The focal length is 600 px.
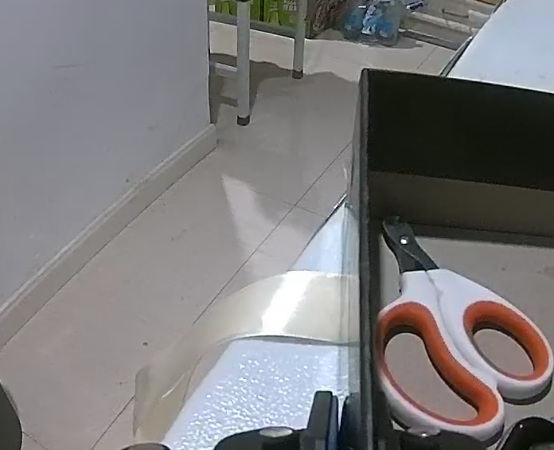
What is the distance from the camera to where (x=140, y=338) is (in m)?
1.095

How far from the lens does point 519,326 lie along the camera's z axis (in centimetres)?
18.9

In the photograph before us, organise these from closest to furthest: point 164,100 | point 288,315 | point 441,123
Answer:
point 288,315
point 441,123
point 164,100

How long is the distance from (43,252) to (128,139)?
0.304 m

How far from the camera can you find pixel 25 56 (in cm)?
91.8

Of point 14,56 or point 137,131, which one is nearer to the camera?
point 14,56

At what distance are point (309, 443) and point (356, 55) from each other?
80.36 inches

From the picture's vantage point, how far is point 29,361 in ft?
3.398

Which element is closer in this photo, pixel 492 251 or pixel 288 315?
pixel 288 315

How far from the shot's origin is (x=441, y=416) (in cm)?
16.2

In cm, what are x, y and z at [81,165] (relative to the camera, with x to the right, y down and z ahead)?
(-39.2, -12.2, 114.3)

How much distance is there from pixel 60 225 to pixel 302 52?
1.020m

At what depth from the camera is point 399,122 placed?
8.20 inches

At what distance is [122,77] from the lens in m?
1.161

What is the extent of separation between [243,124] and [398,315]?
4.917ft

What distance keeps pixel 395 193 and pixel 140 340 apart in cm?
94.3

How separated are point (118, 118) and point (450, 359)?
111.7 cm

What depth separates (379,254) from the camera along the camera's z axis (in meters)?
0.223

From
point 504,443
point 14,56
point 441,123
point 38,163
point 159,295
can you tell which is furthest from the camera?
point 159,295

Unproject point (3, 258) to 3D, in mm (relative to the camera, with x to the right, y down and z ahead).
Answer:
(-509, 54, 1020)

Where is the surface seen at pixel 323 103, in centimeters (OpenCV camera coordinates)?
(13.5, -36.3, 175.8)

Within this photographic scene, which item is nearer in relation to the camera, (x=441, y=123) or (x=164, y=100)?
(x=441, y=123)

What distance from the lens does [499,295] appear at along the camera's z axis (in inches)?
8.29
